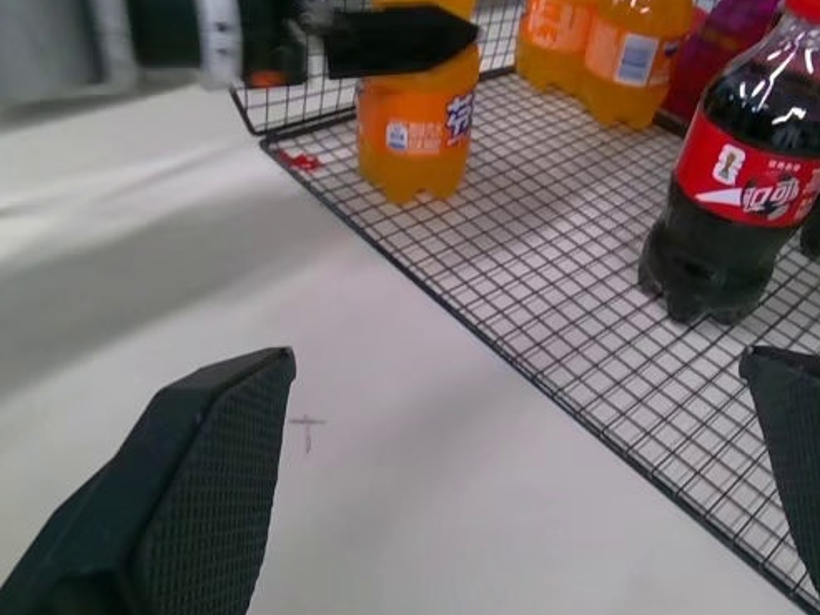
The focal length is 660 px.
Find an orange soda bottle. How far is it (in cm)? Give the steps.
Pixel: (641, 27)
Opposite edges: (597, 9), (682, 38)
Size in pixels = √((682 - 597)² + (38 - 9)²) = 90 px
Physical size ≈ 5.8 cm
Depth = focal length × physical size / size in pixels = 660 × 5.8 / 90 = 42.5 cm
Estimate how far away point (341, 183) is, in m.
0.373
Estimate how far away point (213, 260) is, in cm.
31.3
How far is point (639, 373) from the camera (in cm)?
29.8
